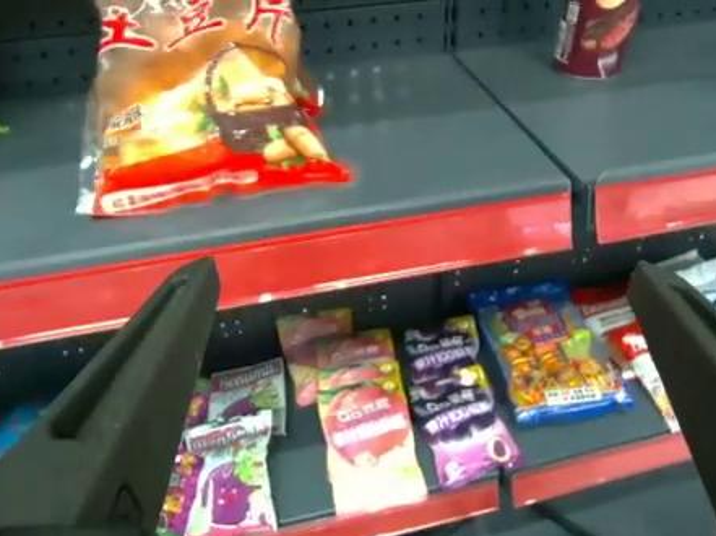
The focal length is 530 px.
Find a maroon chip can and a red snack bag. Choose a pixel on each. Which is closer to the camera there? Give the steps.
Maroon chip can: pixel (591, 49), depth ≈ 49.5 cm
Red snack bag: pixel (205, 95), depth ≈ 35.7 cm
Comparison: 35.7 < 49.5
Closer: red snack bag
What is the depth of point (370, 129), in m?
0.450
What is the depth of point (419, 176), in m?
0.387
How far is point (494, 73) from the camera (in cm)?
53.2
